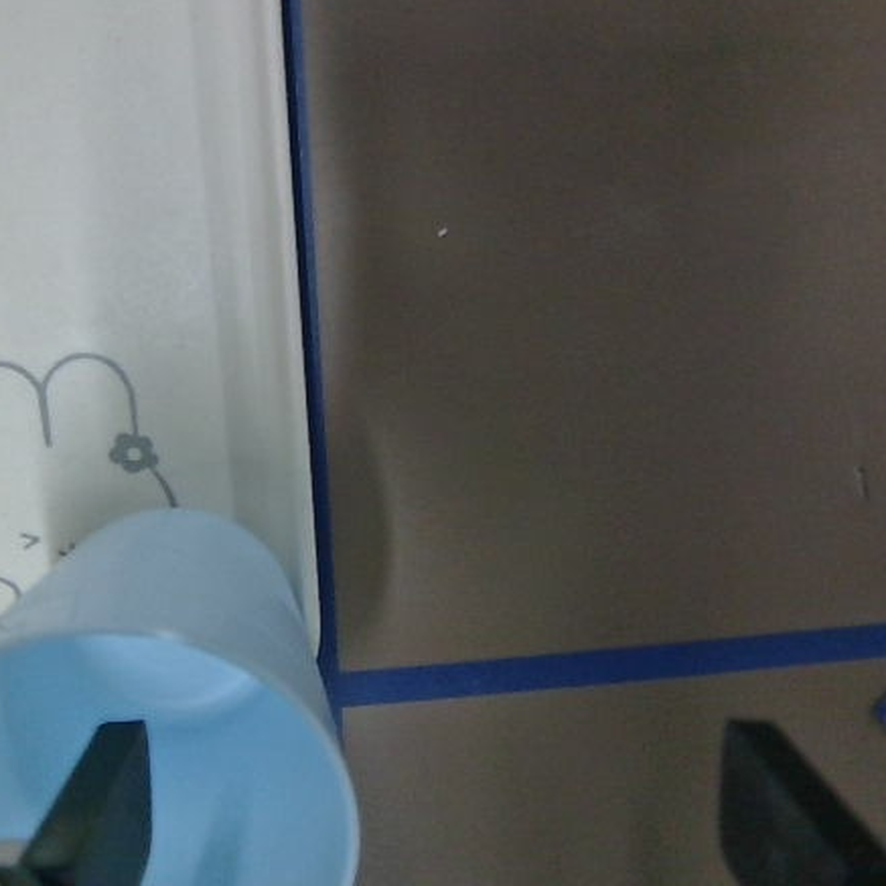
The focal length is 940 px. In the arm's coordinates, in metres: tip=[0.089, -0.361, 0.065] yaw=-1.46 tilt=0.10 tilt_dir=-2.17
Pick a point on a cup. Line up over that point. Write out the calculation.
Cup: pixel (167, 623)
Where the gripper would land: (401, 584)
Offset right in the image ~ -0.046 m
Offset up in the image ~ 0.022 m, ignoring height (the point only appears below the landing spot because of the viewpoint)
Image right, in the arm's axes = (cos(yaw), sin(yaw)) = (cos(-1.46), sin(-1.46)) = (0.111, -0.994)
Image up, in the arm's axes = (-sin(yaw), cos(yaw)) = (0.994, 0.111)
Move = offset right * image right + offset up * image up = -0.046 * (0.111, -0.994) + 0.022 * (0.994, 0.111) = (0.017, 0.048) m
Target = tip + move = (0.089, -0.361) + (0.017, 0.048) = (0.106, -0.313) m
Length of the move = sqrt(0.017**2 + 0.048**2) = 0.051 m
Lined up already (within 0.02 m)? 0.051 >= 0.02, so no
